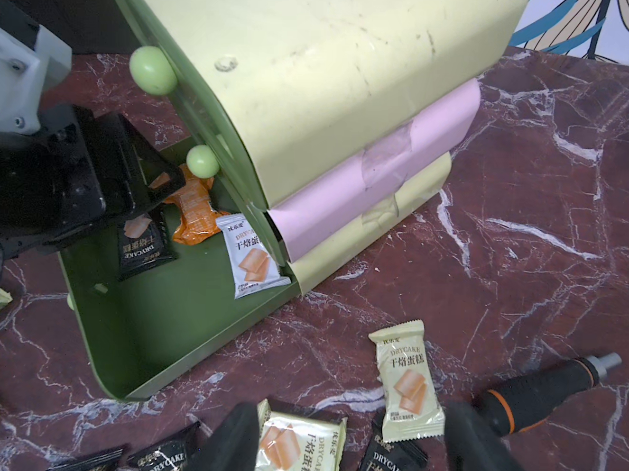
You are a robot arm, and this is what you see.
(1) Suppose the picture is reflected across a vertical line. Would the black packet located at (x=160, y=461) then sit to the right or left of the cream packet located at (x=416, y=418)?
Solution: right
(2) If the image were rotated by 180 degrees, would the cream packet located at (x=416, y=418) lie to the left or right of the black packet located at (x=160, y=461)?
Solution: left
